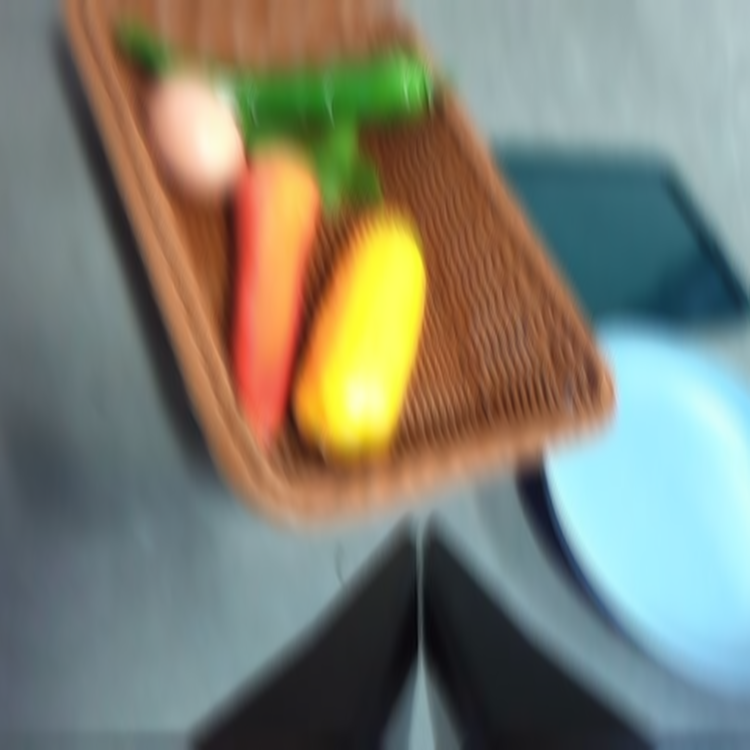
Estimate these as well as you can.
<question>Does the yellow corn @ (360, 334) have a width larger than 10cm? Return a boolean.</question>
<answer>False</answer>
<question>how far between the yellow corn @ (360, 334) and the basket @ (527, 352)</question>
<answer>Estimated: 10.4cm.</answer>
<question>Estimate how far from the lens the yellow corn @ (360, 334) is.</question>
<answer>The depth is 30.3cm.</answer>
